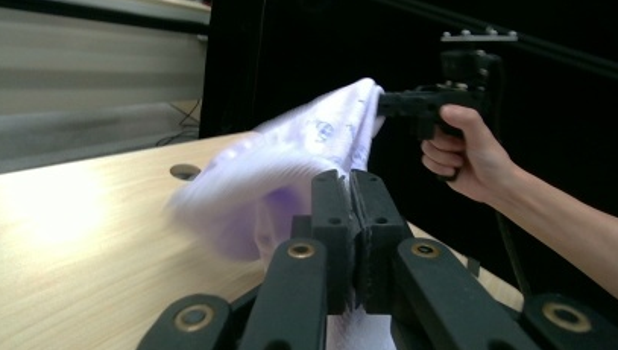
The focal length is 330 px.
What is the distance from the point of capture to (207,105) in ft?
5.200

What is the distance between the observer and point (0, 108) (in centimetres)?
123.4

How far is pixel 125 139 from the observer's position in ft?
5.881

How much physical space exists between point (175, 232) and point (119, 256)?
70 millimetres

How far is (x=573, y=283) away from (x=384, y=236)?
1.326 metres

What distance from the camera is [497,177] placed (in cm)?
35.5

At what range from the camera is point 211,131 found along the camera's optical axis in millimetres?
1676

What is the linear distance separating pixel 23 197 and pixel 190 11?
3.804ft

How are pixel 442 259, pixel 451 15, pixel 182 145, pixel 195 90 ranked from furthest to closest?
pixel 195 90
pixel 451 15
pixel 182 145
pixel 442 259

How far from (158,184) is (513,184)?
1.507ft

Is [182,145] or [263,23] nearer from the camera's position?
[182,145]

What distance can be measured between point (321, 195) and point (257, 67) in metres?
1.601

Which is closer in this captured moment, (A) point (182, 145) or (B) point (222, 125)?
(A) point (182, 145)

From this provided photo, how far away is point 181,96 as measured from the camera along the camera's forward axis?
192.3cm

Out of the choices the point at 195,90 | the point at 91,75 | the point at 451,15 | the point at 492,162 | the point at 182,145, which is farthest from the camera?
the point at 195,90

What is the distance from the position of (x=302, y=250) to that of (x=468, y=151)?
0.338 meters

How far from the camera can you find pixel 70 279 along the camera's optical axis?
0.317 m

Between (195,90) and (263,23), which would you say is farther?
(195,90)

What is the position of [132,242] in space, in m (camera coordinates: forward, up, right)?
(0.377, -0.077, -0.201)

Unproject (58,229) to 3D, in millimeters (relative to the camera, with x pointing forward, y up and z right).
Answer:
(363, -59, -276)

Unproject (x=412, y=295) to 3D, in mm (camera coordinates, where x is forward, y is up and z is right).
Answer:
(62, -23, 20)

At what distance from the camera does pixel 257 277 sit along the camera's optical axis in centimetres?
38.7

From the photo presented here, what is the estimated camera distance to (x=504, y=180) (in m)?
0.354
